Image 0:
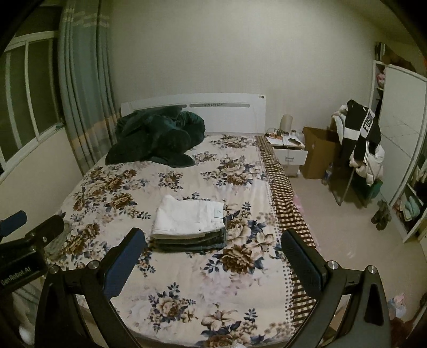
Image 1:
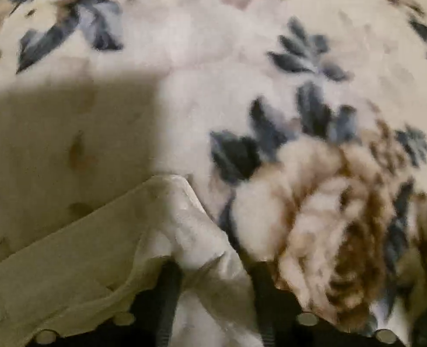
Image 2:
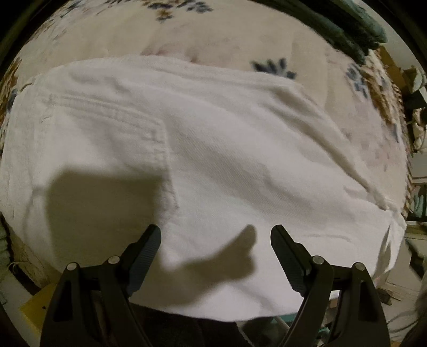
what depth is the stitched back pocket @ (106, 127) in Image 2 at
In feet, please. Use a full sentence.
Along the camera's viewing axis, the stitched back pocket @ (106, 127) in Image 2 is 0.3 ft out.
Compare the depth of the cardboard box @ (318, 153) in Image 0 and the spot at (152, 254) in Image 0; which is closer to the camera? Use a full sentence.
Comparing the cardboard box @ (318, 153) in Image 0 with the spot at (152, 254) in Image 0, the nearer to the camera is the spot at (152, 254) in Image 0.
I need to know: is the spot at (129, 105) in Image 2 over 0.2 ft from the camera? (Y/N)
Y
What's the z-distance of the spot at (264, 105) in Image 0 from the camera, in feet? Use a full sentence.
In camera coordinates, the spot at (264, 105) in Image 0 has a depth of 6.1 ft.
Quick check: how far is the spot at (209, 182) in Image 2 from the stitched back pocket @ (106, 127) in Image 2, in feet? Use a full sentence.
Taking depth into account, the spot at (209, 182) in Image 2 and the stitched back pocket @ (106, 127) in Image 2 are 0.3 ft apart.
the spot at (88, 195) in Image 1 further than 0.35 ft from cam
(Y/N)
Y
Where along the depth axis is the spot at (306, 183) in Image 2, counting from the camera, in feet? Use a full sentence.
Measured from the camera, the spot at (306, 183) in Image 2 is 0.4 ft away.
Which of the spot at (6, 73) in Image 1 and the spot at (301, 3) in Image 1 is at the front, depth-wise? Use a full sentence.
Of the spot at (6, 73) in Image 1 and the spot at (301, 3) in Image 1, the one in front from the camera's view is the spot at (6, 73) in Image 1.
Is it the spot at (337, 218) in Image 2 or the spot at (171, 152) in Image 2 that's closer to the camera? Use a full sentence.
The spot at (337, 218) in Image 2 and the spot at (171, 152) in Image 2 differ in depth, and the closer of them is the spot at (171, 152) in Image 2.
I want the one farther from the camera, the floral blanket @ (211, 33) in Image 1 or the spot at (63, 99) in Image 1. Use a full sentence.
Of the floral blanket @ (211, 33) in Image 1 and the spot at (63, 99) in Image 1, the more distant from the viewpoint is the floral blanket @ (211, 33) in Image 1.
